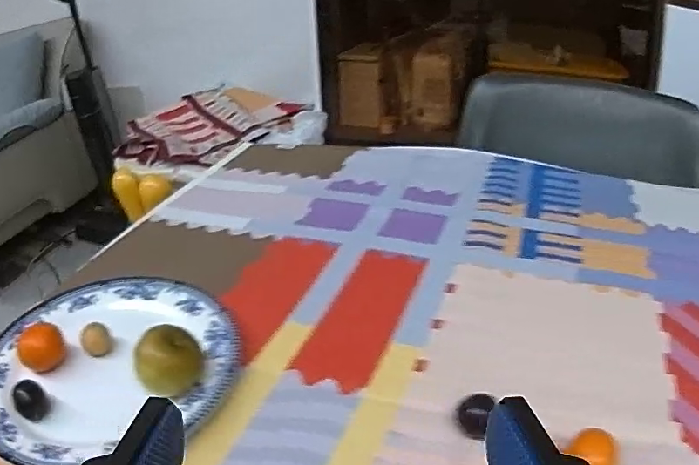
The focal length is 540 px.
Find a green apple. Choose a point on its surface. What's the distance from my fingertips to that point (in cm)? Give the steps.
Where the fingertips would meet: at (340, 407), depth: about 12.9 cm
Green apple: at (167, 358), depth: about 32.6 cm
Ahead = object depth - fingertip depth = 32.6 - 12.9 = 19.7 cm
Right of the fingertips: about -10.8 cm
Down from the fingertips: about 2.6 cm
Total distance = sqrt(ahead^2 + right^2 + down^2) = sqrt(19.7^2 + (-10.8)^2 + 2.6^2) = 22.6 cm
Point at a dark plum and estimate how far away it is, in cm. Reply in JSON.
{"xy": [32, 400], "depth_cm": 32.0}
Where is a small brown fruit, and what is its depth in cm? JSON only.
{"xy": [97, 340], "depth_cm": 37.9}
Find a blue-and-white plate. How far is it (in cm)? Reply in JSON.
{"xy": [99, 425], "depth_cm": 32.6}
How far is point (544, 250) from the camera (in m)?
0.491
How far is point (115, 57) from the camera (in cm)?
190.0
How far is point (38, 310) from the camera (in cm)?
42.2
